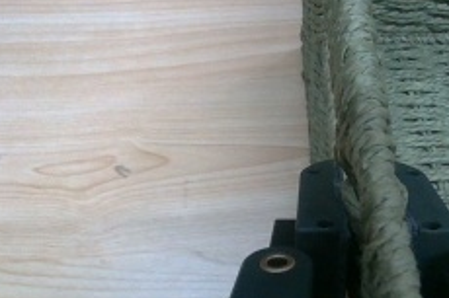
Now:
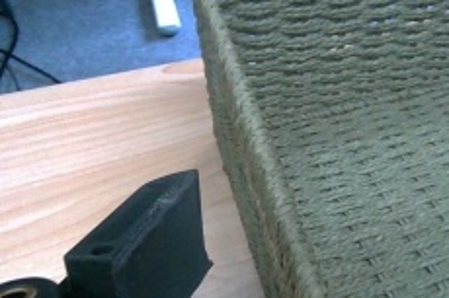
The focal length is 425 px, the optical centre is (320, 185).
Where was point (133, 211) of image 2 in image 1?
on the gripper
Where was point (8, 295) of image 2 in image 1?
on the gripper
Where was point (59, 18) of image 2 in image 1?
out of view
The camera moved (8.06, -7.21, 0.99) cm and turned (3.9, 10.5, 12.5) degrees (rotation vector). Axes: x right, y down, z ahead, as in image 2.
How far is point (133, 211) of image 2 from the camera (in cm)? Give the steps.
In image 1: it moves with the camera, so can't triangulate
Estimated depth ≈ 7.9 cm
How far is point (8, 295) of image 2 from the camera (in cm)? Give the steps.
In image 1: it moves with the camera, so can't triangulate
Estimated depth ≈ 6.3 cm
